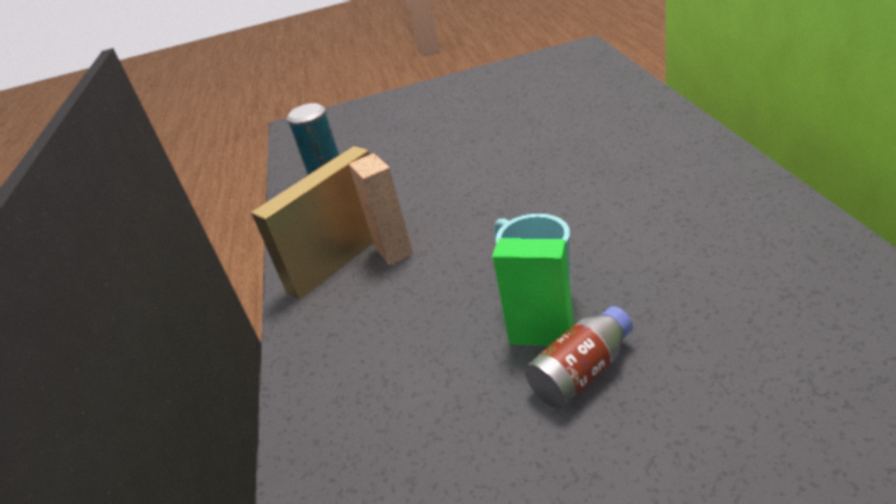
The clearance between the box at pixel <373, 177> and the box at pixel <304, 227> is 0.01 m.
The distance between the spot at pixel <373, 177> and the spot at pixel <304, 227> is 0.10 m.
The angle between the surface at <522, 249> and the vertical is 88°.
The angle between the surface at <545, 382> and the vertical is 1°.
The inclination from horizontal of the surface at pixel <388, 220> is 90°.
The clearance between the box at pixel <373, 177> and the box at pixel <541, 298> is 0.19 m.
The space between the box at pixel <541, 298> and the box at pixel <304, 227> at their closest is 0.25 m.
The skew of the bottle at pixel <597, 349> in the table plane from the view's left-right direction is 41°.
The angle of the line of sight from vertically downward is 54°.
